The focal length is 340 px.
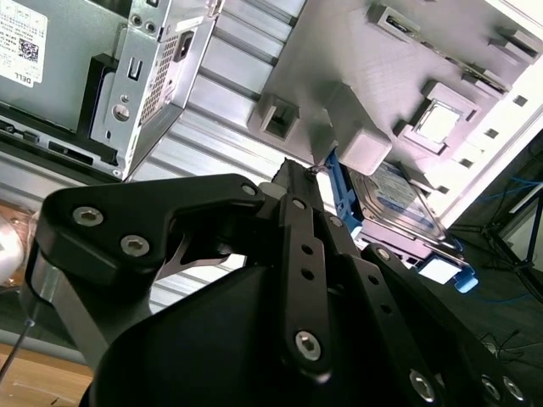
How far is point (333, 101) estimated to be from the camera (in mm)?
336

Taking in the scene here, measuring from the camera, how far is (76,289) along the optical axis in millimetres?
70

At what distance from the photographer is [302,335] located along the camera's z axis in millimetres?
66

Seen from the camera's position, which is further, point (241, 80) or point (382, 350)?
point (241, 80)

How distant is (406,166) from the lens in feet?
1.233

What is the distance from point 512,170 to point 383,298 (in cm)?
146.8

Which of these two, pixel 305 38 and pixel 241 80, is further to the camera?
pixel 241 80

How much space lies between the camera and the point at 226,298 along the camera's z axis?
0.245 feet

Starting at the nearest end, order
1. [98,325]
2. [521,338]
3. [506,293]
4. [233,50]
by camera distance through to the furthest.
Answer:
1. [98,325]
2. [233,50]
3. [506,293]
4. [521,338]

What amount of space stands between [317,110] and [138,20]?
22.0 centimetres

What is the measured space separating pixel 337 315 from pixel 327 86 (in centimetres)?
29.2

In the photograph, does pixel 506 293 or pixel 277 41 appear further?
pixel 506 293

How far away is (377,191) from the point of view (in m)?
0.285

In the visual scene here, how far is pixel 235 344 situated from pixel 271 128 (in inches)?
11.12

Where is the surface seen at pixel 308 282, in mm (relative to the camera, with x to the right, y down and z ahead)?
(9, 20, 81)

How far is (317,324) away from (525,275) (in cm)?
130.8

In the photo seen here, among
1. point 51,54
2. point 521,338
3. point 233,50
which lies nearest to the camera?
point 51,54

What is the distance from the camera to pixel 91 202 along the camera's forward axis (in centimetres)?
7.8

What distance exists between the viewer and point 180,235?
0.098 metres

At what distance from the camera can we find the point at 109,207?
0.079 meters

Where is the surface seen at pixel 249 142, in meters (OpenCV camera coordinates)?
(-0.023, -0.067, 0.376)

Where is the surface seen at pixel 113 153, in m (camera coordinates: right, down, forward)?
(-0.095, -0.029, 0.202)

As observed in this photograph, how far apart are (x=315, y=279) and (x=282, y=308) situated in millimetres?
16
